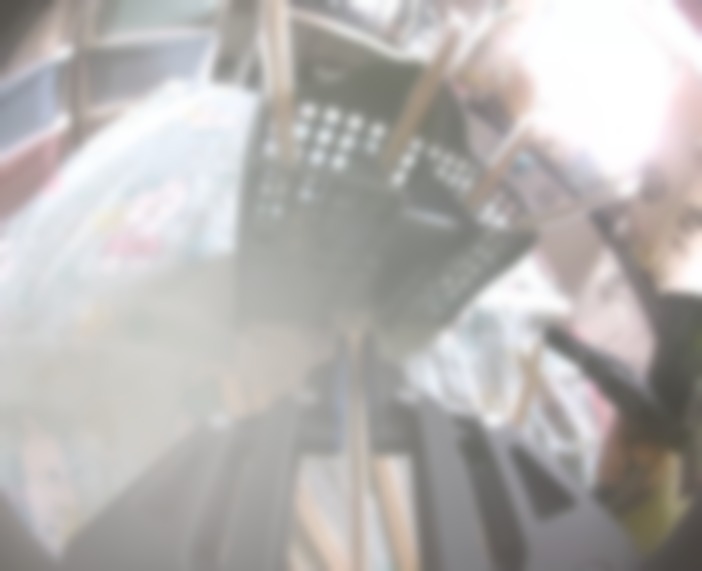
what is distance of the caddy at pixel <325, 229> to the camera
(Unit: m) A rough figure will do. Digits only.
0.11
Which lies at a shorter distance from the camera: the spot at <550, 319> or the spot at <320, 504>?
spot at <320, 504>
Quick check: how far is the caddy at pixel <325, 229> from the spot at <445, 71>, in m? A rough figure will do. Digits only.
0.12
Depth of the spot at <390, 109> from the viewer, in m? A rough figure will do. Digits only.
0.14
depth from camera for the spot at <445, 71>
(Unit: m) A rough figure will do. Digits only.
0.12
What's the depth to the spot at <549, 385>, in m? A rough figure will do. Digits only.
0.22
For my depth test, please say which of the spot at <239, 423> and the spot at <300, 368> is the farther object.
spot at <300, 368>
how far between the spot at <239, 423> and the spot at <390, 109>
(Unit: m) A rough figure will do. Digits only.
0.17
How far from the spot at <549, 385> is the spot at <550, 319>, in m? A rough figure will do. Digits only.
0.12
